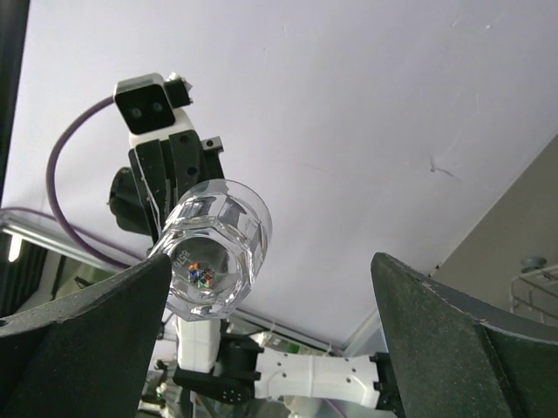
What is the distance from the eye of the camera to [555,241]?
0.52 metres

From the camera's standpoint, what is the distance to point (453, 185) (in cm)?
72.0

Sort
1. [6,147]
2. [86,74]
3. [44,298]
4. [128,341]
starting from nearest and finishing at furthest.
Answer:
[128,341]
[86,74]
[6,147]
[44,298]

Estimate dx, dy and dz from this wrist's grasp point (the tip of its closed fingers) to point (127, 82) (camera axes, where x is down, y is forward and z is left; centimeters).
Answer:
(-12.9, 13.4, 12.3)

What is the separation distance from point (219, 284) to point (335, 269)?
2.337 ft

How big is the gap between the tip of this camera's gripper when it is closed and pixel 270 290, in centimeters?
74.6

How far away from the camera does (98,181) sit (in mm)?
726

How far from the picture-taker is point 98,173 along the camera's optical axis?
71.8 cm

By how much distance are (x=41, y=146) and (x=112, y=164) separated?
5.93 inches

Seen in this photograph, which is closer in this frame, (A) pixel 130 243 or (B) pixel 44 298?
(A) pixel 130 243

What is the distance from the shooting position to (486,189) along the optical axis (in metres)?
0.72

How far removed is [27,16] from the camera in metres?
0.58

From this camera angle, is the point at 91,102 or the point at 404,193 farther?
the point at 404,193

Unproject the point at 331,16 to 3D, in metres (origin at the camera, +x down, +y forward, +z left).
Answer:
(-0.332, 0.574, -0.090)

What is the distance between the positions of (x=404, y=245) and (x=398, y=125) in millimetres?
286

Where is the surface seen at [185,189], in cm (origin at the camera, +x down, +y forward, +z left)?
(-1.7, 25.6, 7.0)

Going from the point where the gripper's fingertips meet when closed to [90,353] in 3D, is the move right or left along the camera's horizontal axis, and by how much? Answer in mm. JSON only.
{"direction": "left", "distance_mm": 43}

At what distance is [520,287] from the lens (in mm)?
540

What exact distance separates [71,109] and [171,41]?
24.4cm

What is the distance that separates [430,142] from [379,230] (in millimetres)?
220

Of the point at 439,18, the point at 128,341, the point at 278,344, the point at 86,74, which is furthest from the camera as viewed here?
the point at 278,344

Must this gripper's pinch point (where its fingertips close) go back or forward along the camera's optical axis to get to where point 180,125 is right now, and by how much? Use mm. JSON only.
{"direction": "forward", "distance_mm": 156}

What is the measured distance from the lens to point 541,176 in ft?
1.93

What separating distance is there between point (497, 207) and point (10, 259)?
3050mm

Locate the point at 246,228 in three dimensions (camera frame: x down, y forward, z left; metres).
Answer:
(0.008, 0.163, 0.016)

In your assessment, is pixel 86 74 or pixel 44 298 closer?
pixel 86 74

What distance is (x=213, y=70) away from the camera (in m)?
0.62
